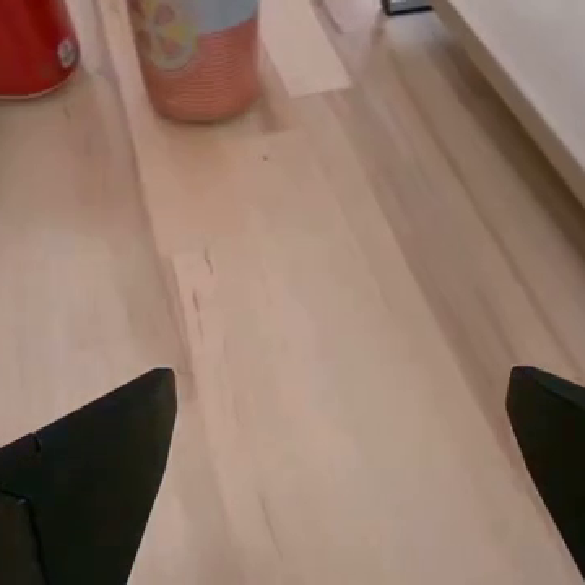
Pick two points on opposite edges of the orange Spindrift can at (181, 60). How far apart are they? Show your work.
Real span ≈ 6.0 cm
Edge pixels: (140, 60), (257, 60)
Span in pixels = 257 − 140 = 117 px
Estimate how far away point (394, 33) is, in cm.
34.9
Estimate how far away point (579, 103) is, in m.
0.254
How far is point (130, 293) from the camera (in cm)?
23.8
